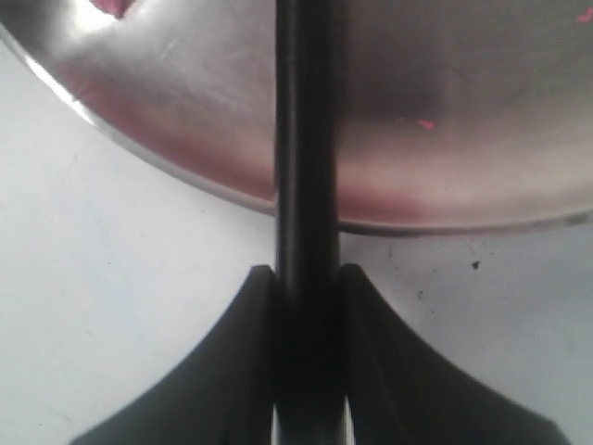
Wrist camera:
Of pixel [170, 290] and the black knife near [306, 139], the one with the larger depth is pixel [170, 290].
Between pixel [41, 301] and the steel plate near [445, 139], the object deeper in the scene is pixel [41, 301].
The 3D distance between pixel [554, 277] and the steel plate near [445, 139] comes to 5 centimetres.
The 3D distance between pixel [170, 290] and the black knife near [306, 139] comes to 8 centimetres.
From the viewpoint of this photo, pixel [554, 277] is 13 centimetres away.
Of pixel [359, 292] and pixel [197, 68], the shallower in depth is pixel [359, 292].
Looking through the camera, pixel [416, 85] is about 12 centimetres away.
